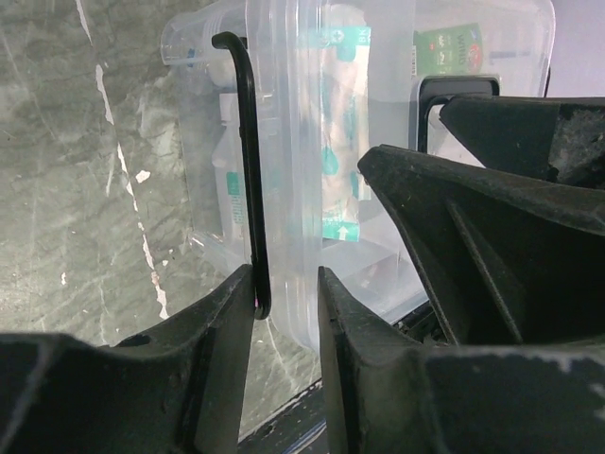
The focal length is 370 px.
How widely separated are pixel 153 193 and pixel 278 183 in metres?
0.13

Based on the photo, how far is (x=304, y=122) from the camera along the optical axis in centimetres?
12.9

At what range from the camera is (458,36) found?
180mm

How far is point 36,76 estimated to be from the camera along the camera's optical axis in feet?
0.59

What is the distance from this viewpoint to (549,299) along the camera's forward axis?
0.11 m

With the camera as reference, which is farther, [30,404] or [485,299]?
[485,299]

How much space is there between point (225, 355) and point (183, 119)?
0.17m

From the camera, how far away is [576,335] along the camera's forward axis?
97mm

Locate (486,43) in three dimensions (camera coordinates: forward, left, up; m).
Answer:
(0.197, -0.099, 0.100)

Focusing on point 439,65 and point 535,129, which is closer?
point 535,129

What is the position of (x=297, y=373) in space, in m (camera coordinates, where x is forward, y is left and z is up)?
(0.370, 0.004, -0.144)

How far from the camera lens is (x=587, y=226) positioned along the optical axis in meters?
0.09

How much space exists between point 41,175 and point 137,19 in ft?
0.32

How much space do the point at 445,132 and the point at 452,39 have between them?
0.04m

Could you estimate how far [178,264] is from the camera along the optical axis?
25.5 cm

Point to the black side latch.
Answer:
(248, 161)

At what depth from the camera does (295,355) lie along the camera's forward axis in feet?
1.18

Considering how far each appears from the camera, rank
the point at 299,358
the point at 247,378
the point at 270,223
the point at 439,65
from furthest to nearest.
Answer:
1. the point at 299,358
2. the point at 247,378
3. the point at 439,65
4. the point at 270,223
